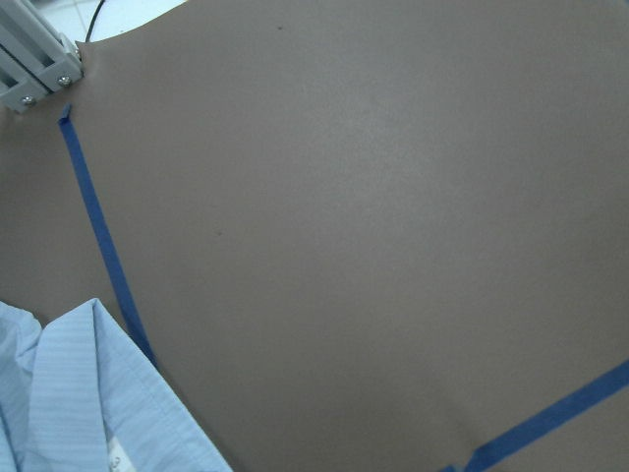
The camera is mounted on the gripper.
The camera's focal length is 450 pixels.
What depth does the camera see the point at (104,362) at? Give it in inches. 11.1
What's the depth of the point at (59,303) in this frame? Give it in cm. 30.5
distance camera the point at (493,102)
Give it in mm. 297
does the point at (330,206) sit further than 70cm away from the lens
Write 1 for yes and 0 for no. 0
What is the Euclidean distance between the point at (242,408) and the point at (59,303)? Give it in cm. 14.9
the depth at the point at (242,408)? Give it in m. 0.258
